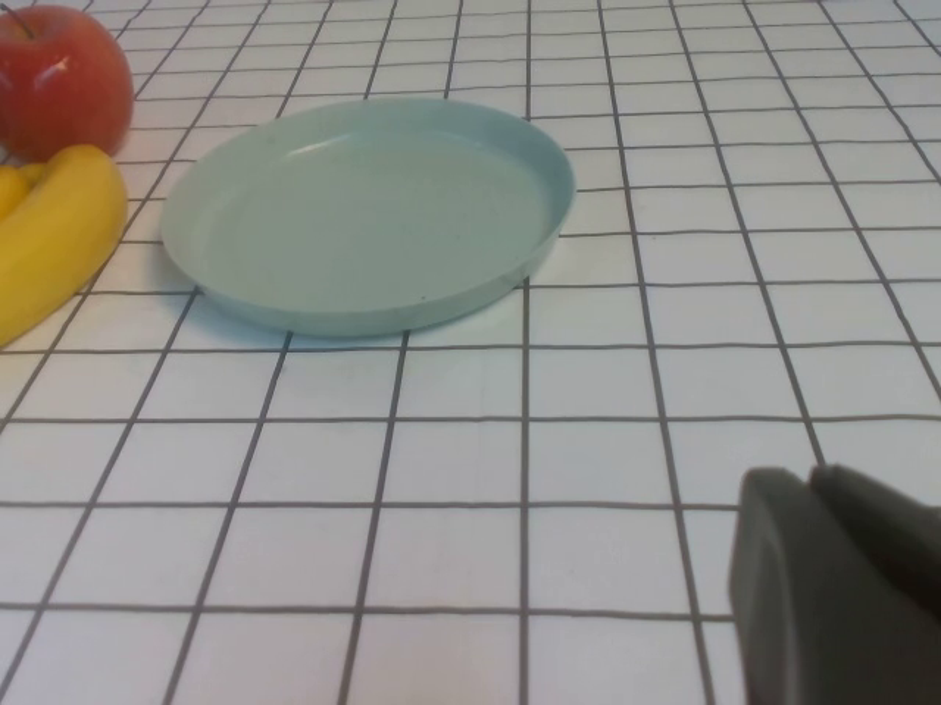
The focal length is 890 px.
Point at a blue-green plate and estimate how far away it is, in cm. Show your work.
Location: (369, 206)
Edges: (162, 239), (573, 197)
Size in pixels = √((573 − 162)² + (239 − 197)²) = 413 px
Physical size ≈ 18.2 cm
Distance from the camera = focal length × physical size / size in pixels = 890 × 18.2 / 413 = 39.2 cm
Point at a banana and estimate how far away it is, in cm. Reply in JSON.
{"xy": [52, 237], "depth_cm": 36.7}
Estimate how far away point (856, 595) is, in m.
0.079
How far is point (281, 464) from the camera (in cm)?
30.6
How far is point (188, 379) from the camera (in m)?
0.343
